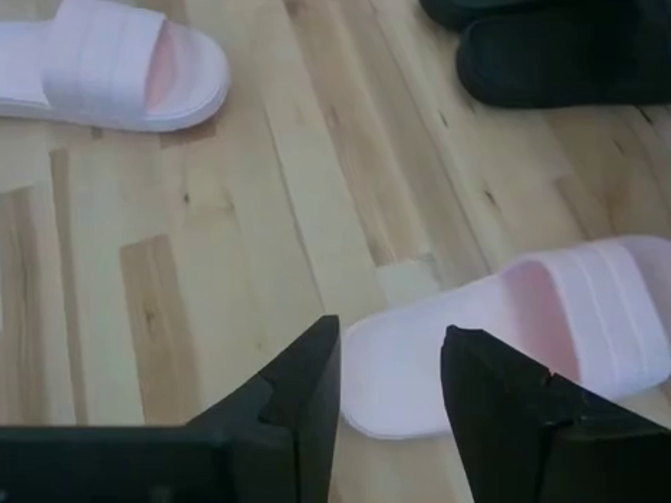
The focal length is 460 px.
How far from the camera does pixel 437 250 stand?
33.5cm

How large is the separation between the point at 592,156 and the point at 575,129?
27 millimetres

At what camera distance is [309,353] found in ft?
0.272

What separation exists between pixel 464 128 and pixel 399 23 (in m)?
0.123

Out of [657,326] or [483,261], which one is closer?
[657,326]

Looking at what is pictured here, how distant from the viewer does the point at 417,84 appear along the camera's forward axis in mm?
388

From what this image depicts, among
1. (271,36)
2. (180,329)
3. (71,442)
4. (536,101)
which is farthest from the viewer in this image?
(271,36)

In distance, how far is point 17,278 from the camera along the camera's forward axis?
33.6 centimetres

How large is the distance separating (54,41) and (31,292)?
0.597ft

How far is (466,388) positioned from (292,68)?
367 mm

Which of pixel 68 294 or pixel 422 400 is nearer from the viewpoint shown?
pixel 422 400

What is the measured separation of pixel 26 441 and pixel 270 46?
422 millimetres

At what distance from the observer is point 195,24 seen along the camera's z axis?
420mm

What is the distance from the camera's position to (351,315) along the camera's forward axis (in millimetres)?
320

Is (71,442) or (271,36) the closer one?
(71,442)

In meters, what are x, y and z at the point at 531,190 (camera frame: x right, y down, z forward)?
(0.151, -0.047, 0.350)

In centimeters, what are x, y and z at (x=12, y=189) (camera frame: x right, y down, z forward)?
(-25.4, -4.9, 36.3)

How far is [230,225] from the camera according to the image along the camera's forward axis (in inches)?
13.65

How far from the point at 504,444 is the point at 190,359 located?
0.902 ft

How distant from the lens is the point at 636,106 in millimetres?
374

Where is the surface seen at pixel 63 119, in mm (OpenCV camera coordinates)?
(-225, -109, 381)

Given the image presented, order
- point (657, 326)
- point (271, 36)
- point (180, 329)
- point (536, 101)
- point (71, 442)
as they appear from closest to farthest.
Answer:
point (71, 442) < point (657, 326) < point (180, 329) < point (536, 101) < point (271, 36)

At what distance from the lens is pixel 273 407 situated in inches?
2.48
